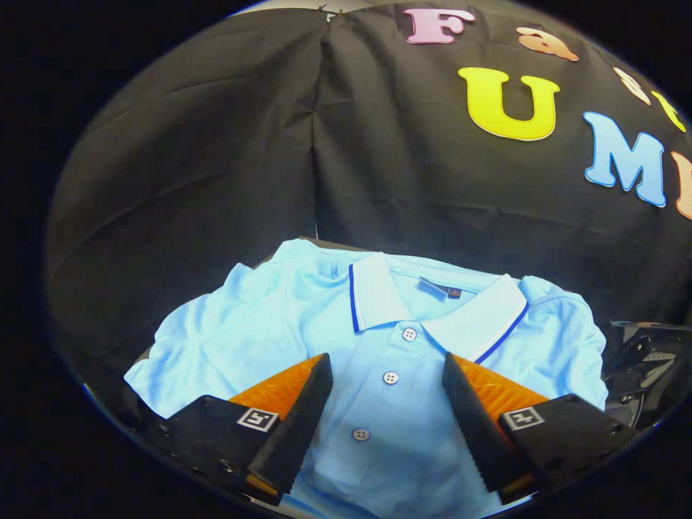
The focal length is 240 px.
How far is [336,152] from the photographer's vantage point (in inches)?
27.34

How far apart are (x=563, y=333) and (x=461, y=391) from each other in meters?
0.114

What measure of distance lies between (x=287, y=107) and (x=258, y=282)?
2.229 ft

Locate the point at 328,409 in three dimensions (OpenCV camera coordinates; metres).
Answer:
(-0.015, 0.097, 0.109)

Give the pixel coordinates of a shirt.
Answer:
(262, 324)

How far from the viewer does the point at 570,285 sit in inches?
20.63

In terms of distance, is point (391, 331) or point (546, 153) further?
point (546, 153)

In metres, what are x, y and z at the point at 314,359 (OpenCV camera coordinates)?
(-0.021, 0.067, 0.129)

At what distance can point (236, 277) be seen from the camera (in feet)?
0.800

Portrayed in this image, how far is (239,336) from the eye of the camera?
16.8cm

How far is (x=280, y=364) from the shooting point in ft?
0.463

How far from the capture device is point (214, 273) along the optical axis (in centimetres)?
64.8

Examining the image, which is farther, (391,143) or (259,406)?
(391,143)

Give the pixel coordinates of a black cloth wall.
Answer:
[212,180]

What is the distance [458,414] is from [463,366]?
0.032 m

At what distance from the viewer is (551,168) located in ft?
1.452

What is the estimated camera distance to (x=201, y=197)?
1.784 feet

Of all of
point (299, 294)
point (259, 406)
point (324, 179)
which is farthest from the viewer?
point (324, 179)

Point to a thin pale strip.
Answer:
(284,6)

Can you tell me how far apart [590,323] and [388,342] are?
173 millimetres
